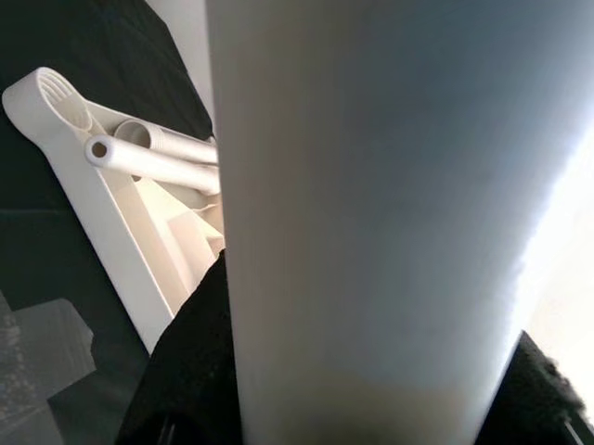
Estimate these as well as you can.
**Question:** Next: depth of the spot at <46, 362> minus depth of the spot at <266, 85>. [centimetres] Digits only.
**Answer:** 16.0

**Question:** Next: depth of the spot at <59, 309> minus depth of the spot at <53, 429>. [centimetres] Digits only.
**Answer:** 3.4

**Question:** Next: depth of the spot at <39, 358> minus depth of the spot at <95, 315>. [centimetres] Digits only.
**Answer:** -4.9

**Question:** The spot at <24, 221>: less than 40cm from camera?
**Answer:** yes

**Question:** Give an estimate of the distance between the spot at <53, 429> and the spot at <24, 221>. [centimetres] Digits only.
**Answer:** 12.2

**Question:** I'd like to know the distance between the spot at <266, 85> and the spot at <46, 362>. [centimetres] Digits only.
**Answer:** 23.1

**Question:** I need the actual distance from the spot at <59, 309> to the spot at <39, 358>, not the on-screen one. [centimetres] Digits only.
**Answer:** 3.3

